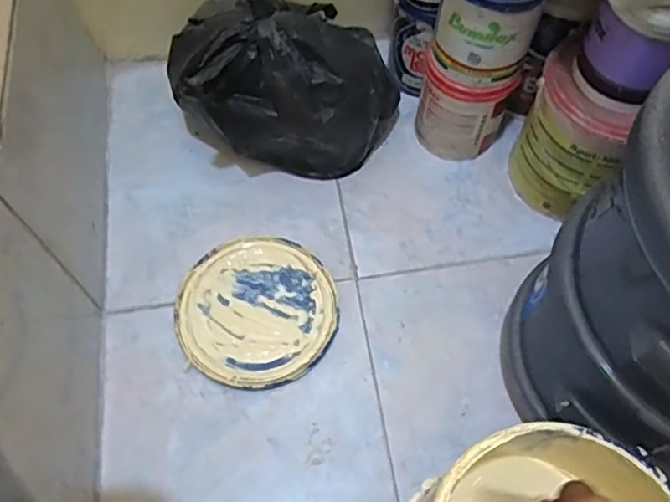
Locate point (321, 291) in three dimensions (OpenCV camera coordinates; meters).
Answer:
(-0.016, 0.046, 0.681)

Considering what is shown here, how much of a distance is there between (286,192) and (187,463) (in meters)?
0.34

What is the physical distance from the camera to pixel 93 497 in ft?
1.88

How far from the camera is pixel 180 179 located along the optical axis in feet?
2.49

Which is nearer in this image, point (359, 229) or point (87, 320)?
point (87, 320)

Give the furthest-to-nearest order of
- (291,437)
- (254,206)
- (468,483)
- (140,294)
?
(254,206)
(140,294)
(291,437)
(468,483)

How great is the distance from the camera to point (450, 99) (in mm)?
690

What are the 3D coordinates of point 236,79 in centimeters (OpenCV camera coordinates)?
(-10.6, -18.5, 64.1)

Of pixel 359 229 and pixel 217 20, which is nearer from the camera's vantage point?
pixel 217 20

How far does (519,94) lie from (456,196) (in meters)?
0.16

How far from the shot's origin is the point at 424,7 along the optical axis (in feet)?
2.30

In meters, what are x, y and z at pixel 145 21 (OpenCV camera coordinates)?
(-0.259, -0.313, 0.809)

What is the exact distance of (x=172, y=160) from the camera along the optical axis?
77.2 cm

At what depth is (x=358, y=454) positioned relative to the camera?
0.61 m

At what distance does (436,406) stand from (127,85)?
1.963 feet

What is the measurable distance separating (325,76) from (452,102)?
0.509 ft

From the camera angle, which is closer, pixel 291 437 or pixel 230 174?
pixel 291 437

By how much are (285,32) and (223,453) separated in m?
0.44

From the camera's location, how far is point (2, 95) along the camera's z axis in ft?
1.61

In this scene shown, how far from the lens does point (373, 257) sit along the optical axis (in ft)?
2.34

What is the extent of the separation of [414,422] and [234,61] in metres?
0.42

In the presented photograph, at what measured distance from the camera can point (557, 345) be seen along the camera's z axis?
50.9cm

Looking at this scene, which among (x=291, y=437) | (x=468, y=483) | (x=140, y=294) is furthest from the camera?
(x=140, y=294)
